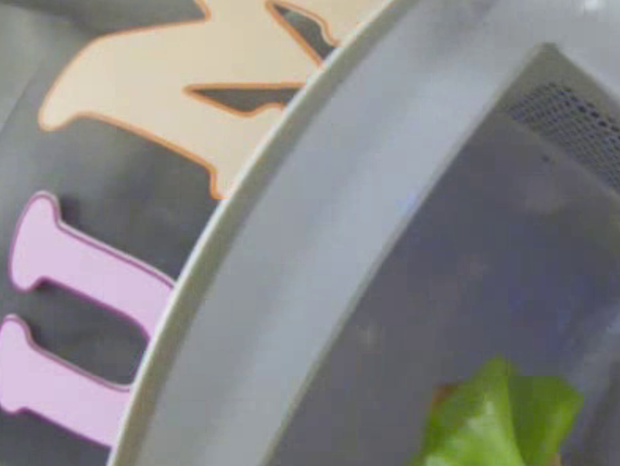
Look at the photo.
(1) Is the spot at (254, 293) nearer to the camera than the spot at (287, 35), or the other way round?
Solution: the spot at (254, 293)
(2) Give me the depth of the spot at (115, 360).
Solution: 20.6 in
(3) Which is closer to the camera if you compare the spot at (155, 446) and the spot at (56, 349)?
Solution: the spot at (155, 446)
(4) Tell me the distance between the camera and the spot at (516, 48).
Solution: 3.8 in
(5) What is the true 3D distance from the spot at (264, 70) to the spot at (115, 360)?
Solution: 14.9 in
